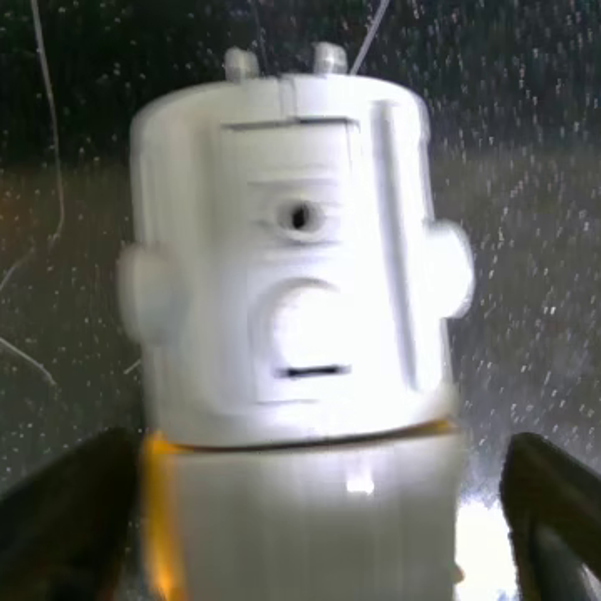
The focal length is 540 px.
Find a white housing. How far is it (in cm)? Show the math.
Position in the image: (294, 272)
Edges: (282, 77), (306, 439)
Size in the image = sqrt((306 - 282)**2 + (439 - 77)**2) = 363 px
Real size ~ 4.9 cm
Distance = focal length * real size / size in the image = 540 * 4.9 / 363 = 7.3 cm
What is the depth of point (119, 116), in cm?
14.6
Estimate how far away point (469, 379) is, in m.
0.144
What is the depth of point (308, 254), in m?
0.072
